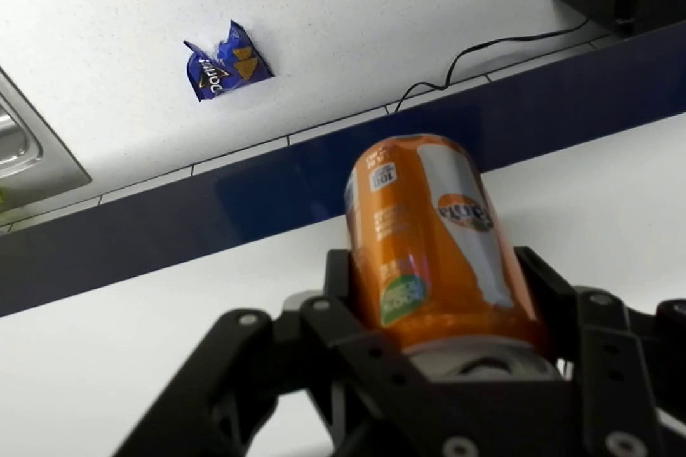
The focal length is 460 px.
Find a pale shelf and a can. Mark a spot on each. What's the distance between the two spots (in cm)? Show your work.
Pale shelf: pixel (124, 324), depth ≈ 24.4 cm
Can: pixel (423, 222), depth ≈ 14.1 cm
Offset in the image plane ≈ 14.9 cm
Depth offset = 24.4 - 14.1 = 10.3 cm
Straight-line distance = √(offset in the image plane² + depth offset²) = √(14.9² + 10.3²) = 18.1 cm
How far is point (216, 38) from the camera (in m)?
0.781
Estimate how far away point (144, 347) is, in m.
0.257
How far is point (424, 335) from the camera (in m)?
0.119
